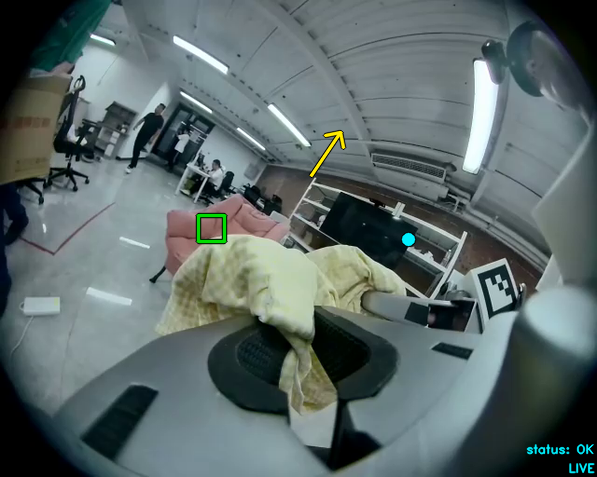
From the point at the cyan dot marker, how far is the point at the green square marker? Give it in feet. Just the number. 7.1
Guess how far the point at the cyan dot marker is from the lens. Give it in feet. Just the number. 5.0
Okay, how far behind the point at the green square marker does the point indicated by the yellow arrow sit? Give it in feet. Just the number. 4.5
